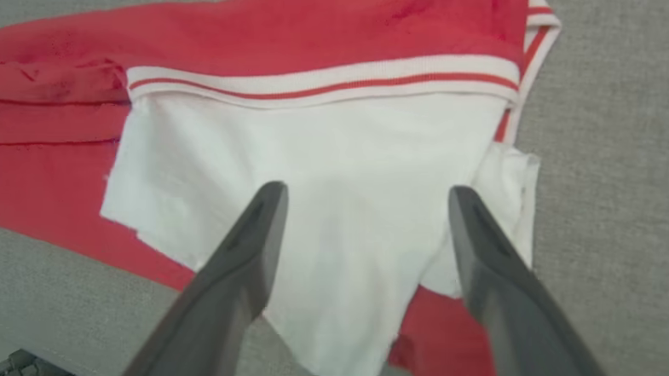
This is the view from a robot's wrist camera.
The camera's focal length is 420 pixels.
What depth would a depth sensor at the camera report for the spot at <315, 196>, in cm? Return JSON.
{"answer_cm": 17.0}
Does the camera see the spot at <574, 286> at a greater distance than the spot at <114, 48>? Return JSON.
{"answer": false}
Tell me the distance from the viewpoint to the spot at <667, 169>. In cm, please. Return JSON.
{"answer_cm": 14.2}
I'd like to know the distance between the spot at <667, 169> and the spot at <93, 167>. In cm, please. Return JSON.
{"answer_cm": 26.1}
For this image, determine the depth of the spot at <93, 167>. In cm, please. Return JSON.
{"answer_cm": 22.6}
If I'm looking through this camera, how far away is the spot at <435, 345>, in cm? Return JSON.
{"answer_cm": 15.1}
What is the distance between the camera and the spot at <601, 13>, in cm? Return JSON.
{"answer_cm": 15.6}
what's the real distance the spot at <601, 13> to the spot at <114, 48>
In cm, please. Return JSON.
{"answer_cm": 22.9}
